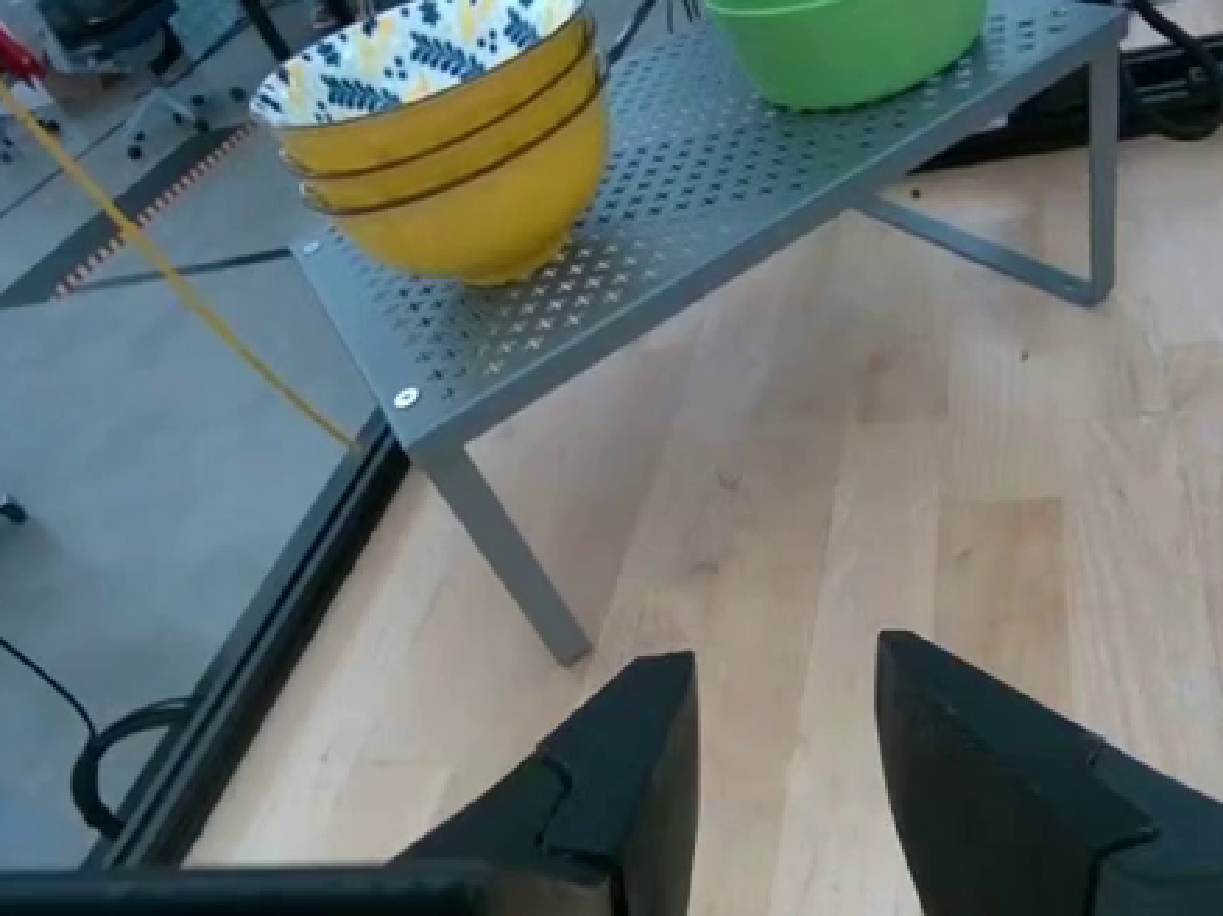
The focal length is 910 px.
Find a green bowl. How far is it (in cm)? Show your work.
Location: (830, 51)
Endpoints: (735, 51), (961, 51)
Apparent size = 961 - 735 = 226 px
Real size: about 8.5 cm
Distance = focal length * real size / apparent size = 910 * 8.5 / 226 = 34.2 cm
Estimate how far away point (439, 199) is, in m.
0.28
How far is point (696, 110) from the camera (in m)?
0.40
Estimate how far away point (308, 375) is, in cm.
226.5
